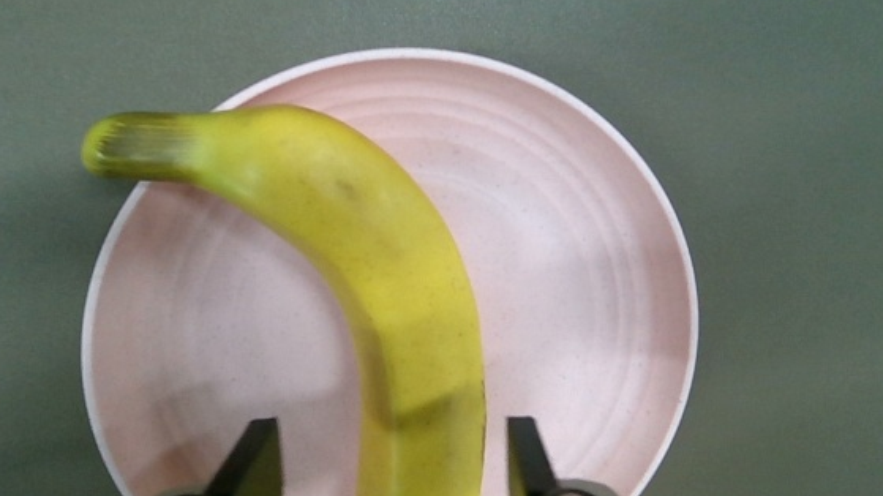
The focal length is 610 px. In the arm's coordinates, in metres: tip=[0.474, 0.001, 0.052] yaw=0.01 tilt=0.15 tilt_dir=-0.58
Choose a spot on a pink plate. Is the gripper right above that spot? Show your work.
Pink plate: pixel (214, 329)
Spot straight below the gripper: (393, 447)
Error right in the image: about -0.054 m
Error up in the image: about 0.020 m
Image right, in the arm's axes = (cos(yaw), sin(yaw)) = (cos(0.01), sin(0.01)) = (1.000, 0.010)
Image up, in the arm's axes = (-sin(yaw), cos(yaw)) = (-0.010, 1.000)
Move = error right * image right + error up * image up = -0.054 * (1.000, 0.010) + 0.020 * (-0.010, 1.000) = (-0.054, 0.019) m
Goal = tip + move = (0.474, 0.001) + (-0.054, 0.019) = (0.420, 0.020) m
Distance to move = sqrt((-0.054)^2 + 0.019^2) = 0.057 m
Lined up (within 0.02 m)? 0.057 >= 0.02, so no
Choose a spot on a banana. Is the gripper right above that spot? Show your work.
Banana: pixel (291, 166)
Spot straight below the gripper: (393, 447)
Error right in the image: about -0.021 m
Error up in the image: about 0.077 m
Image right, in the arm's axes = (cos(yaw), sin(yaw)) = (cos(0.01), sin(0.01)) = (1.000, 0.010)
Image up, in the arm's axes = (-sin(yaw), cos(yaw)) = (-0.010, 1.000)
Move = error right * image right + error up * image up = -0.021 * (1.000, 0.010) + 0.077 * (-0.010, 1.000) = (-0.022, 0.077) m
Goal = tip + move = (0.474, 0.001) + (-0.022, 0.077) = (0.452, 0.078) m
Distance to move = sqrt((-0.022)^2 + 0.077^2) = 0.080 m
Lined up (within 0.02 m)? 0.080 >= 0.02, so no
